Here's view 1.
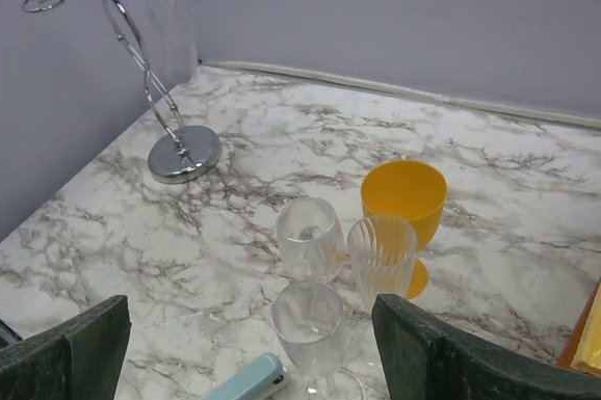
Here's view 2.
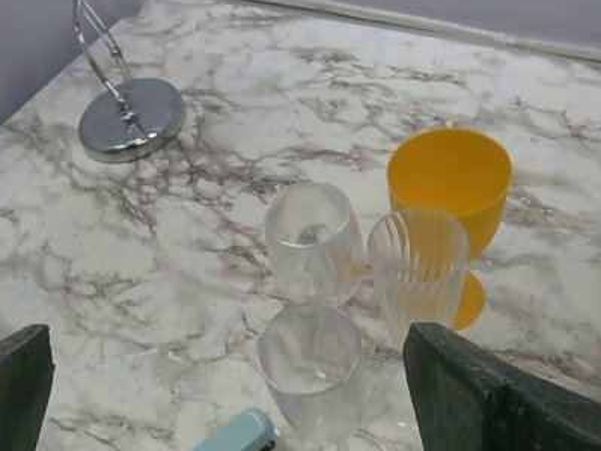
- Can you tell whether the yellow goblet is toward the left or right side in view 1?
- right
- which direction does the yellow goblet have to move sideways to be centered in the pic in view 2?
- left
